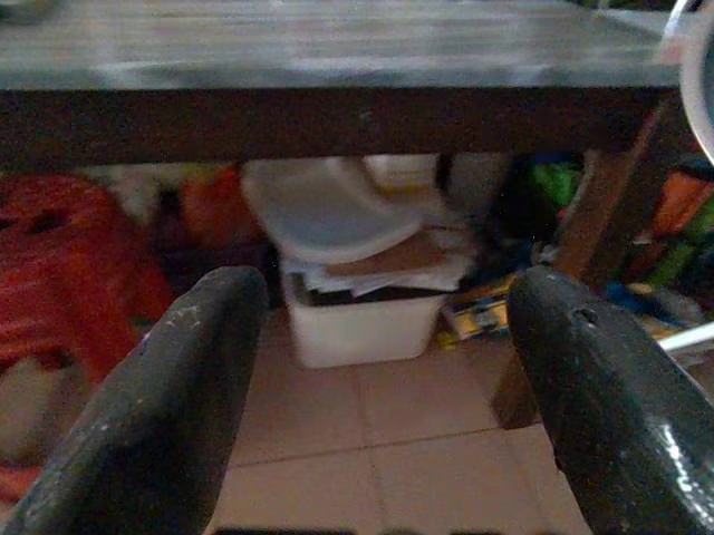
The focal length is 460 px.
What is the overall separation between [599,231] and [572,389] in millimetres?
558

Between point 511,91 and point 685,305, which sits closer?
point 511,91

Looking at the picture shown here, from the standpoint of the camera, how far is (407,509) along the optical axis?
2.580 ft

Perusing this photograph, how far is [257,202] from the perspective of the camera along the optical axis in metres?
0.90

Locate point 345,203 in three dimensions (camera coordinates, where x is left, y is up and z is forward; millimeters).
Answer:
(29, 135, 935)

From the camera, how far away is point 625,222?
546mm

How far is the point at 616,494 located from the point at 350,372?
940 mm

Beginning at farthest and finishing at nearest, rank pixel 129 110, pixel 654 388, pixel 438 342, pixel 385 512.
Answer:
pixel 438 342 → pixel 385 512 → pixel 129 110 → pixel 654 388

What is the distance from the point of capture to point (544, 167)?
1059 millimetres

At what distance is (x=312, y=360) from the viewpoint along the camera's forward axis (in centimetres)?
94.8

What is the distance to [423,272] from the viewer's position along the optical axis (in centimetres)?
85.1

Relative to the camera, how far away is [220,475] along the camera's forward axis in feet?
0.24

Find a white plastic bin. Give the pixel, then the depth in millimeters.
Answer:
(357, 319), 873 millimeters

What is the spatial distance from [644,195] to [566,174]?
50.8cm

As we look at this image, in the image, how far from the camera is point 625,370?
0.06 meters

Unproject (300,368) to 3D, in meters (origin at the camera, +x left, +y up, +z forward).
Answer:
(0.127, -0.215, 0.985)

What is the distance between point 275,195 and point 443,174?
1.296ft

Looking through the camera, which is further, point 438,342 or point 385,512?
point 438,342
